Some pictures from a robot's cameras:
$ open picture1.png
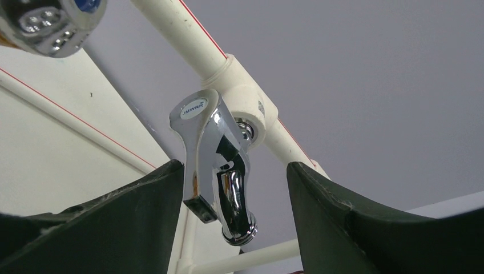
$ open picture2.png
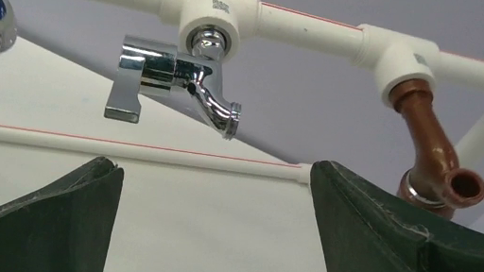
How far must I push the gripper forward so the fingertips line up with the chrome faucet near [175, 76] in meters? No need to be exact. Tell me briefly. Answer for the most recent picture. 0.07 m in the pointing direction.
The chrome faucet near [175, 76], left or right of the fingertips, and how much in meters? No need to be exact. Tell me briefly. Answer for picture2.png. About 0.02 m to the left, I think.
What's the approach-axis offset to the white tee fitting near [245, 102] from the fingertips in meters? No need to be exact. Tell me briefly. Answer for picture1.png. 0.05 m from the fingertips.
